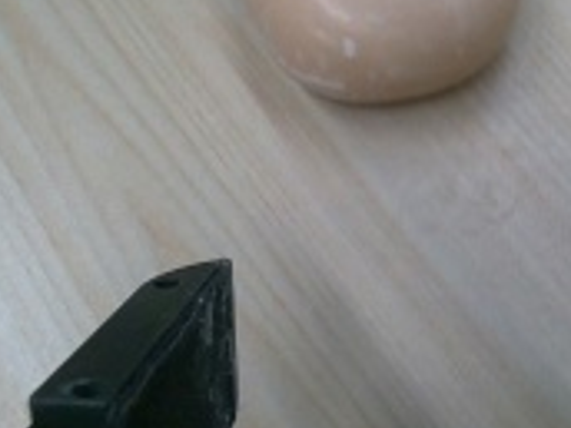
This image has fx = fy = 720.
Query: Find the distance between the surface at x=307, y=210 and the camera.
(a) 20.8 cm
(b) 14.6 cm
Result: b
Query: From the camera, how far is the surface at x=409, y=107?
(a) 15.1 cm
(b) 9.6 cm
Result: a
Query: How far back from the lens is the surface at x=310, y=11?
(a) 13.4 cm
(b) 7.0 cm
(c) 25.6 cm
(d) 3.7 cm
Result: a
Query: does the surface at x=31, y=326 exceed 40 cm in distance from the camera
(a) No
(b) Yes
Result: a
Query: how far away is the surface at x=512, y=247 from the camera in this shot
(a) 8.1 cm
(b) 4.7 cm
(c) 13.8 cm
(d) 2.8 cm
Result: c
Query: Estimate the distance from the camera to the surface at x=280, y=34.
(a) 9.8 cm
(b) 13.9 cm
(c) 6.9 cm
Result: b
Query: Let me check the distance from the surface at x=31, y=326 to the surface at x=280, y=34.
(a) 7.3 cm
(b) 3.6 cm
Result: a
